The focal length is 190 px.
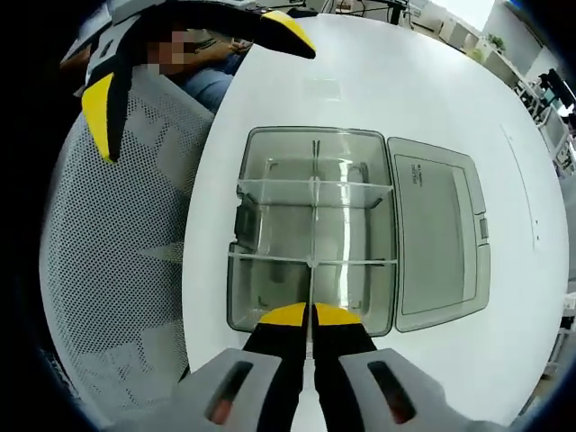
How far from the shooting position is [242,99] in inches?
8.70

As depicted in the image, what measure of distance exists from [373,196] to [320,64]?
0.847 feet

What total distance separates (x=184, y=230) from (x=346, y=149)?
0.214 meters

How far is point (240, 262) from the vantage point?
13.7cm

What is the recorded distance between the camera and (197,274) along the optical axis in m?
0.167

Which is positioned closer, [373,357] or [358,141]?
[373,357]

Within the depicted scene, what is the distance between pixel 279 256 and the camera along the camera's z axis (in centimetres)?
16.8

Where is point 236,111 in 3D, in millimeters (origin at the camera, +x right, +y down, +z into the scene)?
(-90, -147, 215)

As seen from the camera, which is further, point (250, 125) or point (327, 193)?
point (250, 125)

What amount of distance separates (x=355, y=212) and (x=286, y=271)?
0.271 ft

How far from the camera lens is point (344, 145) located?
163 millimetres

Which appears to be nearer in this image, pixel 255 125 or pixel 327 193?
pixel 327 193

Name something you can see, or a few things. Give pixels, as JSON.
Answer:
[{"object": "clear plastic compartment box", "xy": [270, 225]}, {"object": "thin clear divider", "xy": [310, 283]}, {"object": "grey mesh chair", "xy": [117, 297]}]

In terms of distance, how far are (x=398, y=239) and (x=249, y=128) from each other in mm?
200

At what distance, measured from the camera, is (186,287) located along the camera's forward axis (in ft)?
0.537

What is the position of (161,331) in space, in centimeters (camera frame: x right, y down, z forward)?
(-17.4, 13.8, 15.5)

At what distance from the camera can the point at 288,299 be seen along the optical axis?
0.520 ft

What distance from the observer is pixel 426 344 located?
5.47 inches
